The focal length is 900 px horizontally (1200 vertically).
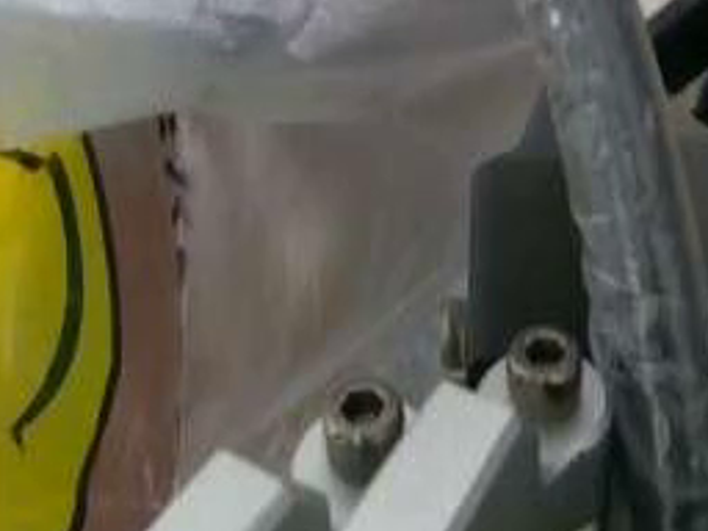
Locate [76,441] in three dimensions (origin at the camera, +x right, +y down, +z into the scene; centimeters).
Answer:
(-4.9, 2.3, 17.5)

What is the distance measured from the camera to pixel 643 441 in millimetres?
87

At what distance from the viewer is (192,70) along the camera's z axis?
16.1 cm

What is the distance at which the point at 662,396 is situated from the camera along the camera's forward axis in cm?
8.6

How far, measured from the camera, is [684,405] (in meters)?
0.09

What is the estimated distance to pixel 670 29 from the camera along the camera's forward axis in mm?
490

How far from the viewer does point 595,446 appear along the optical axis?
8.7 cm

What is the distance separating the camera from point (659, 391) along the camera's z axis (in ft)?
0.28

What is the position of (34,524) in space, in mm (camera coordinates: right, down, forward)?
(-56, 34, 176)

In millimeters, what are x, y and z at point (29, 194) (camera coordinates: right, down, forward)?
(-57, -10, 170)

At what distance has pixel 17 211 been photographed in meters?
0.17

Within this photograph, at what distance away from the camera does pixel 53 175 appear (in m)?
0.17
